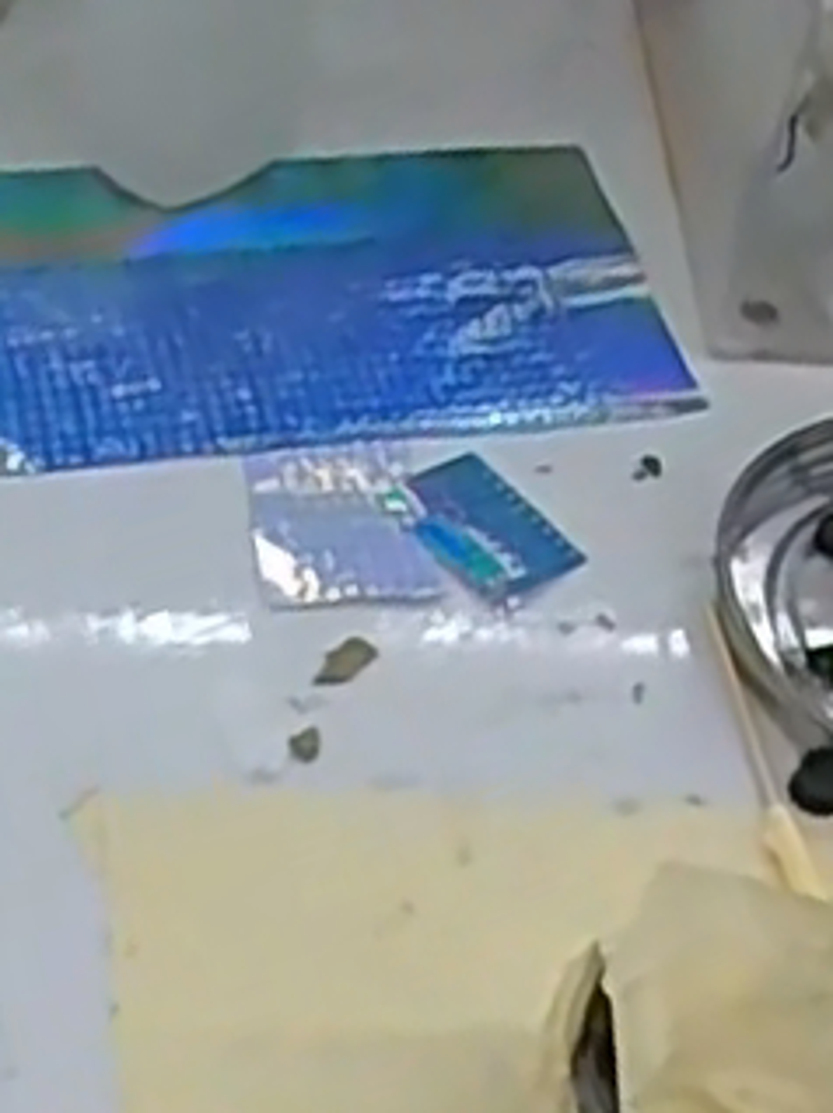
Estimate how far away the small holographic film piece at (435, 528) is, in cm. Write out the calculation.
Edge pixels: (254, 558), (585, 554)
Actual size ≈ 5.3 cm
Size in the image = √((585 - 254)² + (558 - 554)²) = 331 px
Focal length ≈ 2070 px
Depth = focal length · actual size / size in the image = 2070 · 5.3 / 331 = 33.1 cm
